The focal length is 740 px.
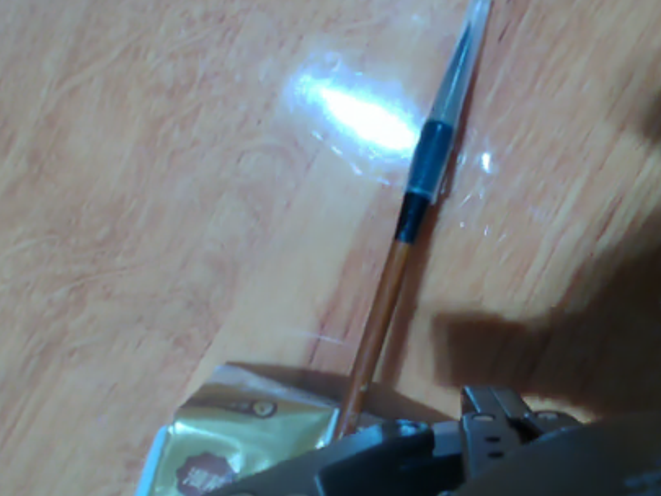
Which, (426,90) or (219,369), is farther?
(219,369)

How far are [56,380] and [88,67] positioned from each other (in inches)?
4.97

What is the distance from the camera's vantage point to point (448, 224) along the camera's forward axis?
261 millimetres

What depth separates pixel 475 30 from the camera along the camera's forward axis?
24.1 centimetres

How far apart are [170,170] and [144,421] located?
102mm

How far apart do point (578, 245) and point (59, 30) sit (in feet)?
0.67

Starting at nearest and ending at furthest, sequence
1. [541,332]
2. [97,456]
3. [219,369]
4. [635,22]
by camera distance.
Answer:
[635,22] → [541,332] → [219,369] → [97,456]

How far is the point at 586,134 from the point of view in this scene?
9.66 inches

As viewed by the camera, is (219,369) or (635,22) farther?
(219,369)

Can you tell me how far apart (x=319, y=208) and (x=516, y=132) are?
0.07 metres

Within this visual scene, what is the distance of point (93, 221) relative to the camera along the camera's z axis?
11.48 inches

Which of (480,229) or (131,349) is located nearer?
(480,229)

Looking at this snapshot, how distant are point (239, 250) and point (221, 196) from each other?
0.02 metres

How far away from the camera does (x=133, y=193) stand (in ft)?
0.94

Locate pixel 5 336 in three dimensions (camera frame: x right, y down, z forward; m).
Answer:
(-0.132, 0.036, 0.310)

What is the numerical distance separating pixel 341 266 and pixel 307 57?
0.250ft

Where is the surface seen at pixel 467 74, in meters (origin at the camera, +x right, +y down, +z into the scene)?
(0.045, -0.057, 0.241)

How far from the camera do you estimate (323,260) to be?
0.899ft

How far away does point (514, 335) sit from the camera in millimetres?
263

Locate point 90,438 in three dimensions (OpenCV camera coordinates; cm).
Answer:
(-9.8, 7.8, 30.9)

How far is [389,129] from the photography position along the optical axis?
0.852 feet

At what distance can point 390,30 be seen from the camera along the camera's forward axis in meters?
0.25

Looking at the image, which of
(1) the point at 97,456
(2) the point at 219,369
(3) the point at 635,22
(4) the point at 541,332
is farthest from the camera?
(1) the point at 97,456
